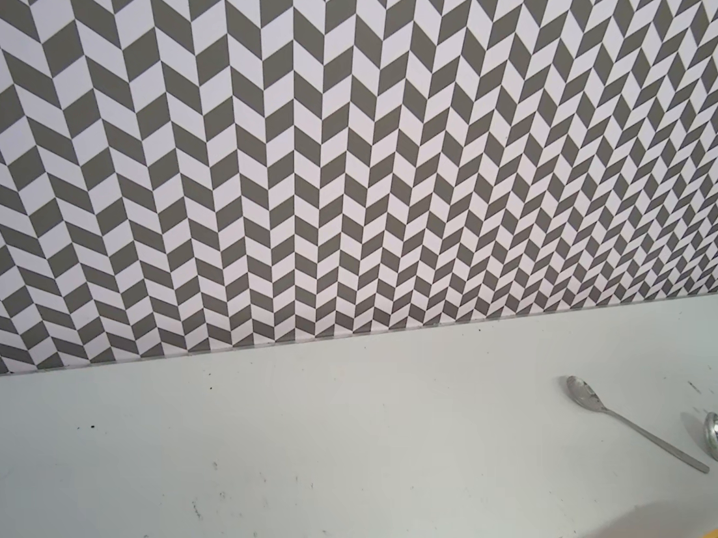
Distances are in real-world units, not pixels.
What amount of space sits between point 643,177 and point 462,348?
0.971 ft

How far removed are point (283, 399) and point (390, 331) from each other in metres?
0.18

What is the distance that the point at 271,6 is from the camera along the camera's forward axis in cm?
36.1

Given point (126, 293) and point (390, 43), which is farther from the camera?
point (126, 293)

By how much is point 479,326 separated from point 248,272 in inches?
12.56

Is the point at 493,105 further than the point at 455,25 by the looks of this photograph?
Yes

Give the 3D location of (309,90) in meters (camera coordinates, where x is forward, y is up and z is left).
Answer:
(0.399, 0.139, 0.042)

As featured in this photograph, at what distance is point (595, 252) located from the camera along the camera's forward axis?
0.61m

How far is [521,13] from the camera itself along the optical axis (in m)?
0.42

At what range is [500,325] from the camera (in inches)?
23.85

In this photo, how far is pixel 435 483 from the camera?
15.78 inches

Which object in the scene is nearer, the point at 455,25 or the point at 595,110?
the point at 455,25

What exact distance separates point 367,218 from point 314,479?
25.7cm

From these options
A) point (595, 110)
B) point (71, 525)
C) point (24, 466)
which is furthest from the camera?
point (595, 110)

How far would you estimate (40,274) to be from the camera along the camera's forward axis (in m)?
0.41

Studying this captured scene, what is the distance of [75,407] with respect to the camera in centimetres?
42.2

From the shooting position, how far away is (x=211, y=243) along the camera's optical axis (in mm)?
447

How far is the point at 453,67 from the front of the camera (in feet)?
1.40

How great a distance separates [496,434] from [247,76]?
1.319ft

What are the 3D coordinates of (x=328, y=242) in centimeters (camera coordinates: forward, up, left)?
(48.3, 2.3, 3.2)

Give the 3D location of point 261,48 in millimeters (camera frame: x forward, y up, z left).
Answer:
(373, 160, 77)

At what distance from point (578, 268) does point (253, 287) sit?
442mm

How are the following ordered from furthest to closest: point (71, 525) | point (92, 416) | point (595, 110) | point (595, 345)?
point (595, 345) → point (595, 110) → point (92, 416) → point (71, 525)
